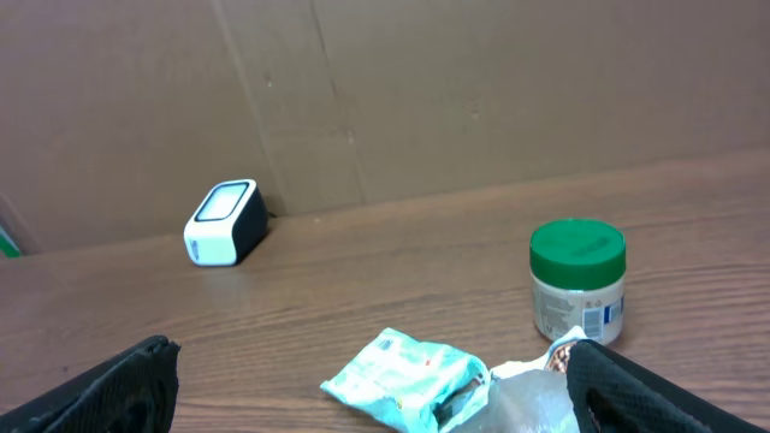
Q1. Distance between end-effector fingertips and the crinkly green-and-blue plastic packet?
A) 8 inches
B) 2 inches
C) 3 inches
D) 5 inches
A1. A

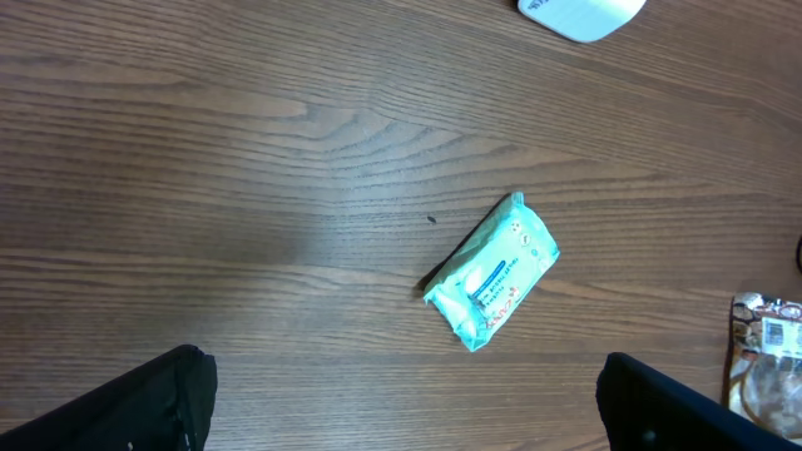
Q2. Distance between end-effector fingertips and the crinkly green-and-blue plastic packet?
A) 21 inches
B) 10 inches
A2. B

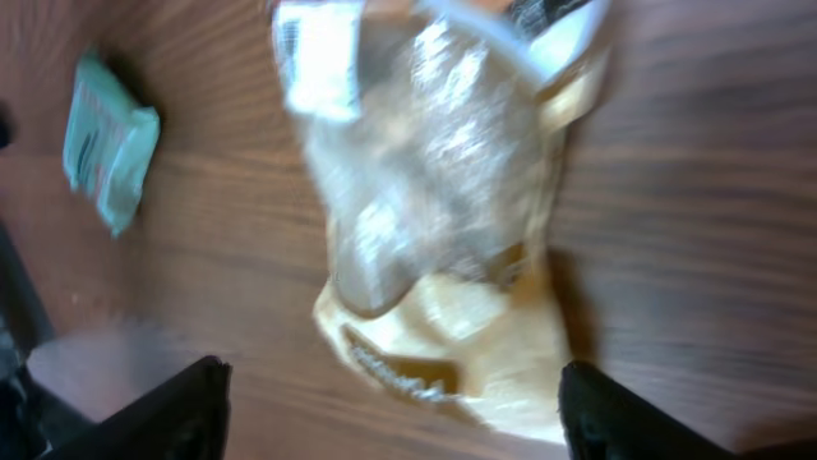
Q3. Distance between end-effector fingertips and the packet at (429,289)? Roughly is fine.
A3. 3 inches

